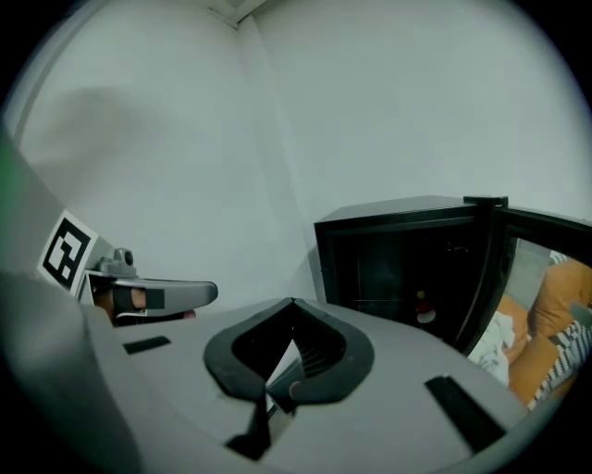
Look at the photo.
Question: Please determine whether the surface at (257, 191) is closer to the camera than the surface at (402, 149).
Answer: no

Question: Can you tell how far the surface at (277, 213) is from the camera?
Answer: ~68.0 cm

Question: What is the direct line distance between the surface at (364, 186) and the surface at (402, 149)?
Answer: ~21.2 cm

Question: does the surface at (293, 175) sit closer to the lens than the surface at (364, 186) does
Answer: no

Question: Work out how far the surface at (261, 155) is from the camera's viewpoint.
Answer: ~63.3 cm

Question: what is distance of the surface at (363, 310) to the camera
Answer: ~61.3 cm

Question: Determine the distance from the surface at (257, 191) to the surface at (277, 213).
Answer: ~14.2 cm

